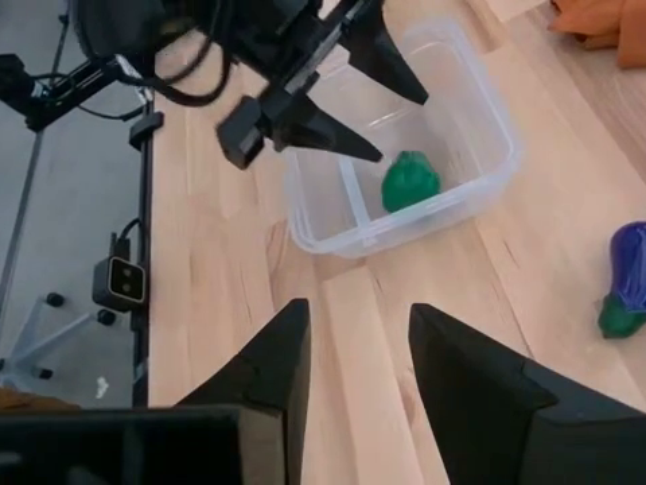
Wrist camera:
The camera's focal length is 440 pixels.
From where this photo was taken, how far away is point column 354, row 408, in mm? 324 mm
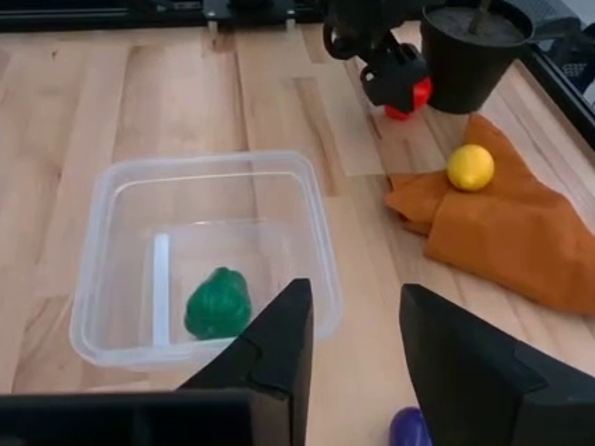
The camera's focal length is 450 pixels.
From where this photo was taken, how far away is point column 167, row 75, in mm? 558 mm
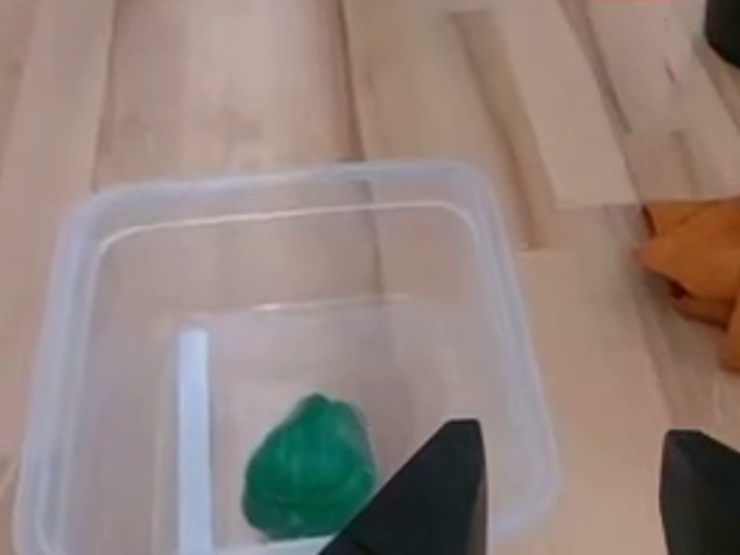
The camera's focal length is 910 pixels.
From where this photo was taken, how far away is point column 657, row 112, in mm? 501 mm
